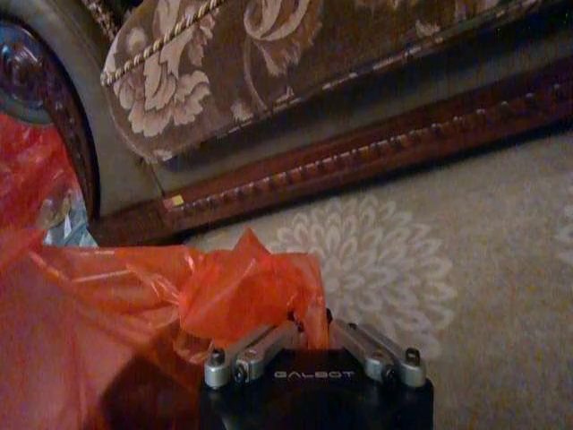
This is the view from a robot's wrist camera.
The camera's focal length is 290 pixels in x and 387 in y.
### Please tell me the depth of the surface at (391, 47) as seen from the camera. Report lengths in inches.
17.3 in.

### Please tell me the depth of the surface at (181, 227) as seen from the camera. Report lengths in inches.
30.7 in.

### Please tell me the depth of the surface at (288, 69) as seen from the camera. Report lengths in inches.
18.9 in.

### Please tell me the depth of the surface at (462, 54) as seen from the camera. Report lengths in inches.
20.5 in.

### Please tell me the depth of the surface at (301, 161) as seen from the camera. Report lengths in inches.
25.7 in.

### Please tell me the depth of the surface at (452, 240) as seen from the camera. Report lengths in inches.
22.0 in.

